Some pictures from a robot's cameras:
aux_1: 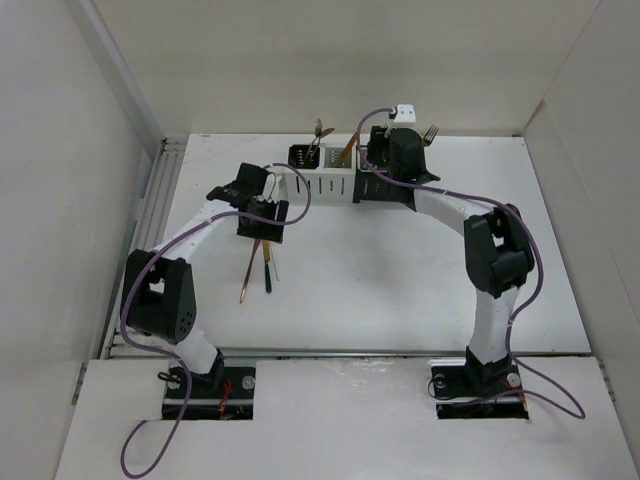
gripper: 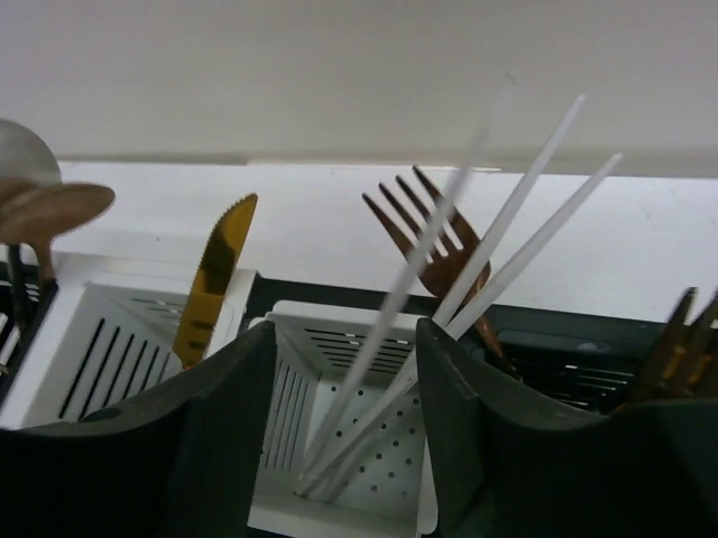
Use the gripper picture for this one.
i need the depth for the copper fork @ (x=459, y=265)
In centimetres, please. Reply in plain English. The distance between the camera and the copper fork @ (x=459, y=265) comes out to 16.0 cm.
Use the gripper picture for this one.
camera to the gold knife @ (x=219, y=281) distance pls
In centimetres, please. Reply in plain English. Seen from the camera, the gold knife @ (x=219, y=281) lies at a depth of 19.1 cm.
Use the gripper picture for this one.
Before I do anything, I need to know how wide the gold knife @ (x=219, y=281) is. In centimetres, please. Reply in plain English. The real width of the gold knife @ (x=219, y=281) is roughly 1.4 cm.
